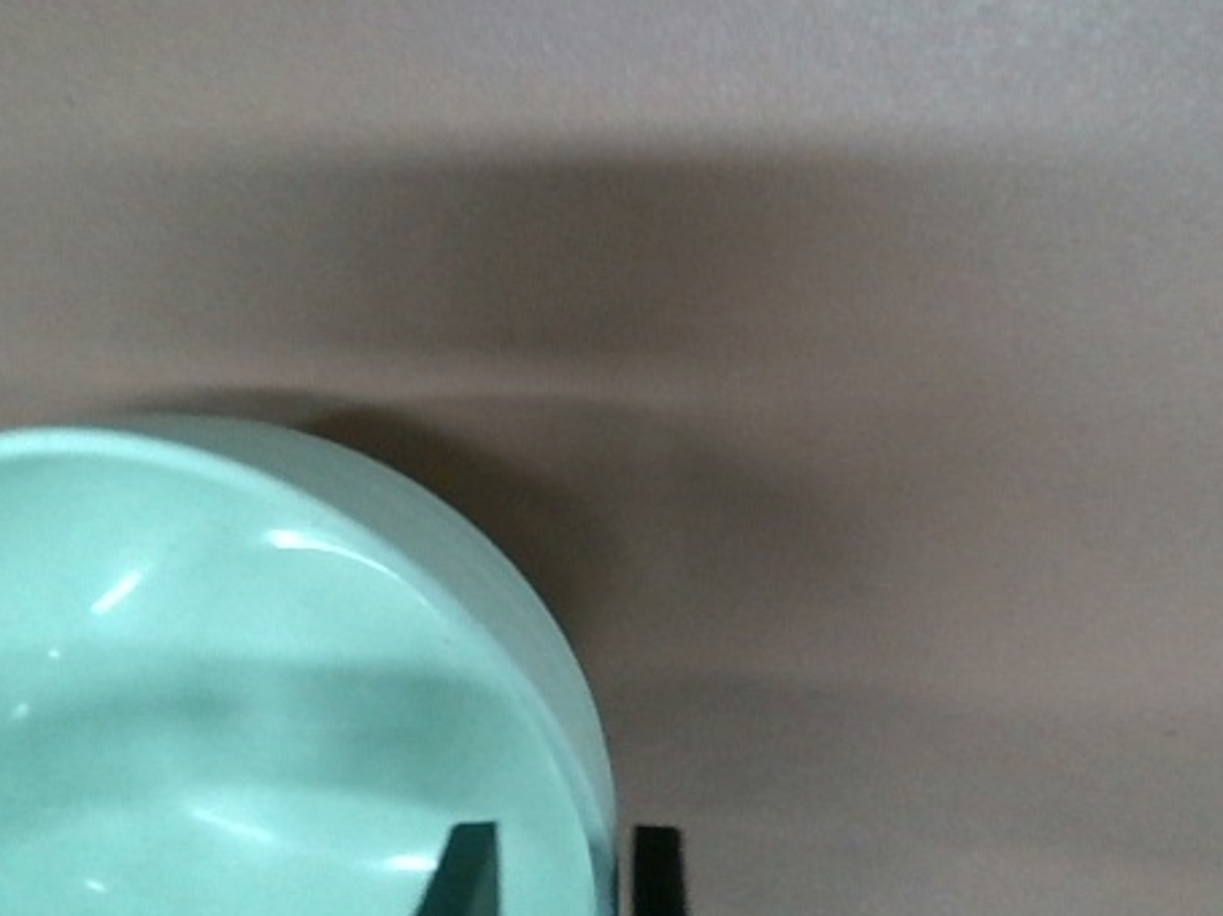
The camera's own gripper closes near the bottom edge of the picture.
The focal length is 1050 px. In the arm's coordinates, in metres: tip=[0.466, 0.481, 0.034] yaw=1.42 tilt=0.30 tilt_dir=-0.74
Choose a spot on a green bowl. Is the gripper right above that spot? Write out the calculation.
Green bowl: at (147, 722)
Going straight down, the gripper lands at: (612, 754)
Gap right in the image ≈ -0.088 m
Gap up in the image ≈ 0.007 m
Image right, in the arm's axes = (cos(yaw), sin(yaw)) = (cos(1.42), sin(1.42)) = (0.150, 0.989)
Image up, in the arm's axes = (-sin(yaw), cos(yaw)) = (-0.989, 0.150)
Move = gap right × image right + gap up × image up = -0.088 × (0.150, 0.989) + 0.007 × (-0.989, 0.150) = (-0.020, -0.086) m
Target = tip + move = (0.466, 0.481) + (-0.020, -0.086) = (0.446, 0.395) m
Length of the move = √((-0.020)² + (-0.086)²) = 0.088 m
Lined up (within 0.02 m)? 0.088 ≥ 0.02, so no
